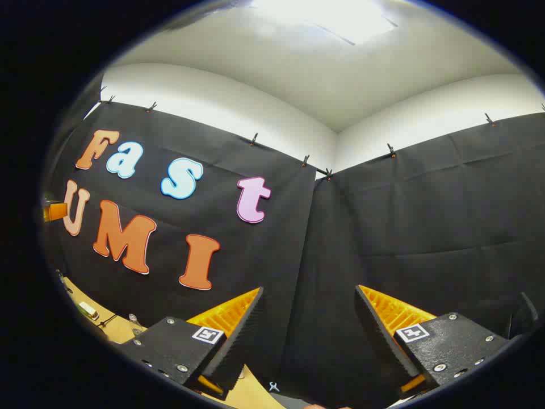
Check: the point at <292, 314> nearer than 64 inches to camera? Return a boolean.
True
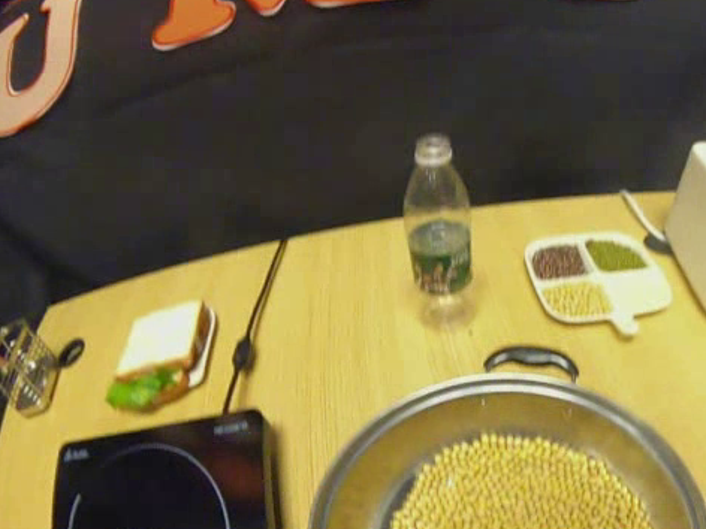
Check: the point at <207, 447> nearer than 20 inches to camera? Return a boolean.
True
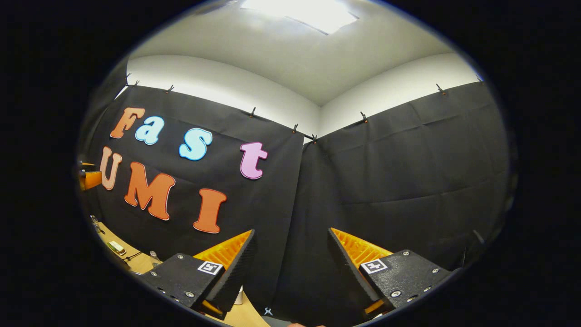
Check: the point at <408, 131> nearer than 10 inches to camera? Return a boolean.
False
